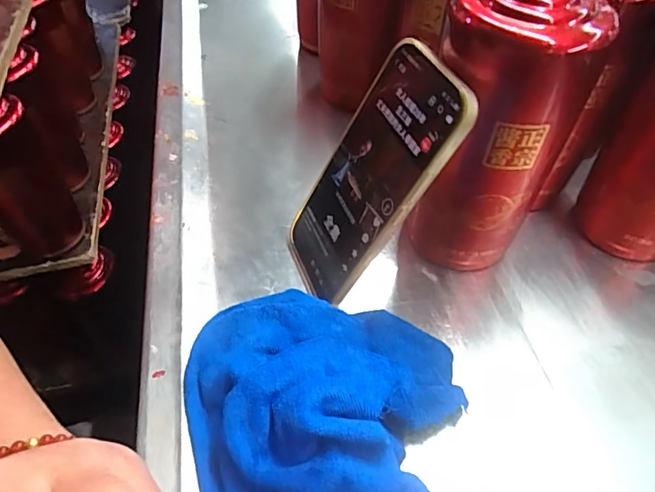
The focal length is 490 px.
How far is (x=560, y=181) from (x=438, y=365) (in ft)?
0.601

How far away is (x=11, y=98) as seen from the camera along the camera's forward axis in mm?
460

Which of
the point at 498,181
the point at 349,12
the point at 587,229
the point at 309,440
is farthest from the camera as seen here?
the point at 349,12

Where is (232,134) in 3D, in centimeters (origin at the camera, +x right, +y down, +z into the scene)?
(-8.8, -10.2, 45.1)

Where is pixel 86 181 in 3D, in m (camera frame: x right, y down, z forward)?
(-0.311, -0.083, 0.631)

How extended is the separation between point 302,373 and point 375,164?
0.126 m

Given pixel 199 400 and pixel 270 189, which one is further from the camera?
pixel 270 189

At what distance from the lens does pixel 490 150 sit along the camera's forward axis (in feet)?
0.858

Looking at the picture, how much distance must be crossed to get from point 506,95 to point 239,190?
0.229m

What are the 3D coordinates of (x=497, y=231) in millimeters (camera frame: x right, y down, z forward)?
(108, -10, 311)

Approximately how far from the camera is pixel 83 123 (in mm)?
687

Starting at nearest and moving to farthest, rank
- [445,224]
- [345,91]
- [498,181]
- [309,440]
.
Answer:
[309,440] < [498,181] < [445,224] < [345,91]

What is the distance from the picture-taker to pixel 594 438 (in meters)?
0.277

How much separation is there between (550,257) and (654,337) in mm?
81

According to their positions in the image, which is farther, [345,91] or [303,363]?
[345,91]

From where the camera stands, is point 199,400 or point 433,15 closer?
point 199,400

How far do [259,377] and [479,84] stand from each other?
18.6 cm

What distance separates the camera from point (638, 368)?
296 millimetres

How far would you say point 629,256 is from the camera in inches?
13.77

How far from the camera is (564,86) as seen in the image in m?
0.234

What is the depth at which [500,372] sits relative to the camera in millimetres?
301

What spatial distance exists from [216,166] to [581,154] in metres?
0.286

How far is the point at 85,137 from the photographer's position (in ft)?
2.229
